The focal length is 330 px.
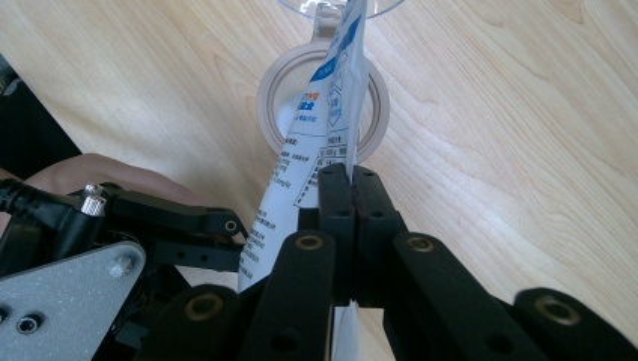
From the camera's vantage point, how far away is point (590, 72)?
0.300 meters

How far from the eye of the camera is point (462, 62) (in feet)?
0.963

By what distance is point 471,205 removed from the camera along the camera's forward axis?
0.290 meters

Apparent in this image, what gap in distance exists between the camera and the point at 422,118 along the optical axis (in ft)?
0.952

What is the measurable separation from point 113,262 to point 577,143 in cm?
36.4

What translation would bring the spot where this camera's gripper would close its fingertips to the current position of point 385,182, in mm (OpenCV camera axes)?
(50, -4, 174)

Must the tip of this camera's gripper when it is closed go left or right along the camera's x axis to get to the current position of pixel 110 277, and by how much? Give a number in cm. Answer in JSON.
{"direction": "left", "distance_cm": 7.8}

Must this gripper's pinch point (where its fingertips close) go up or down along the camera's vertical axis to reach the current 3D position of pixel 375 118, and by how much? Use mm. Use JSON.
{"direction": "up", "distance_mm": 44}

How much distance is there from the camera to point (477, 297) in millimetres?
58

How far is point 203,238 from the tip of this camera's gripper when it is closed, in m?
0.082

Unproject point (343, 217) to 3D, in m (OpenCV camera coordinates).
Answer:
(0.006, 0.009, 0.081)

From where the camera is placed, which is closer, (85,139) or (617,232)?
(85,139)

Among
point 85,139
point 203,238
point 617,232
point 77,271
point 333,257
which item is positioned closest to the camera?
point 333,257

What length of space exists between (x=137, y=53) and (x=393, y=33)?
22.4cm

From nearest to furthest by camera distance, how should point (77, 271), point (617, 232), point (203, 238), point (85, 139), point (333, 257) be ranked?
point (333, 257)
point (77, 271)
point (203, 238)
point (85, 139)
point (617, 232)

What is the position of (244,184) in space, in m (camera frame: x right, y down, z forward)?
(-0.063, 0.003, 0.280)

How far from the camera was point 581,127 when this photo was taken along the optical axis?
29.8 centimetres

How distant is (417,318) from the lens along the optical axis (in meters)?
0.062

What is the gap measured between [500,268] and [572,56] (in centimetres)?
20.6

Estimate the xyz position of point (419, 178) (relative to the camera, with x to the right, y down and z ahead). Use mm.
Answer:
(88, -2, 288)

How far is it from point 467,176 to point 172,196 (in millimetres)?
240

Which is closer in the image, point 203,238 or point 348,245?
point 348,245

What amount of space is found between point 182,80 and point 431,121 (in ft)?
0.720

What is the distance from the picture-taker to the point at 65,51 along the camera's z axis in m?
0.277

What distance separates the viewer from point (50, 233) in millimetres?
120

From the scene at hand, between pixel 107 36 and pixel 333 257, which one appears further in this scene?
pixel 107 36

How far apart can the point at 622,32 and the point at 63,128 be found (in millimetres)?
507
